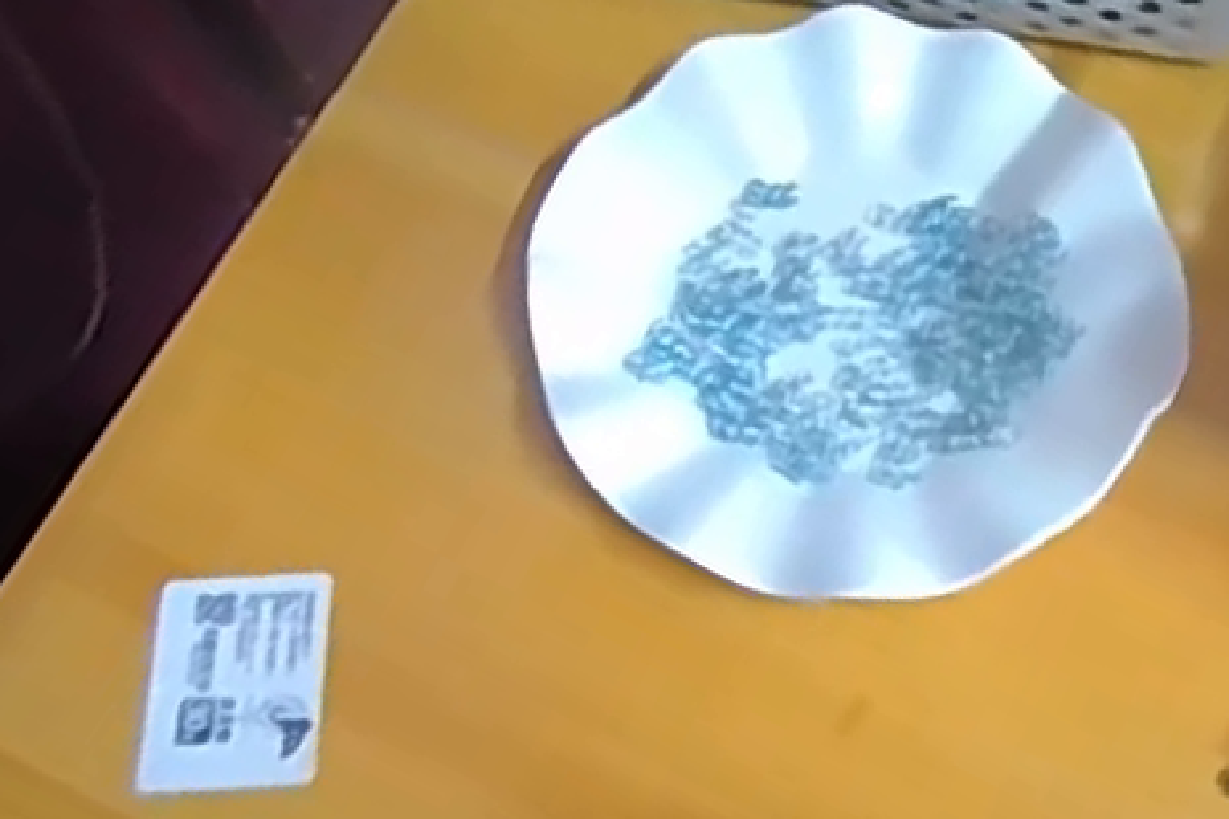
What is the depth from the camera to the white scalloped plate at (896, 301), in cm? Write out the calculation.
Edges: (523, 301), (1190, 301)
True size across the line of sight ≈ 20.0 cm
Size in the image = 1190 − 523 = 667 px
Focal length ≈ 1610 px
Distance = focal length × true size / size in the image = 1610 × 20.0 / 667 = 48.3 cm
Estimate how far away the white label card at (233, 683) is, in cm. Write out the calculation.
Edges: (232, 576), (232, 792)
True size across the line of sight ≈ 6.1 cm
Size in the image = 792 − 576 = 216 px
Distance = focal length × true size / size in the image = 1610 × 6.1 / 216 = 45.5 cm
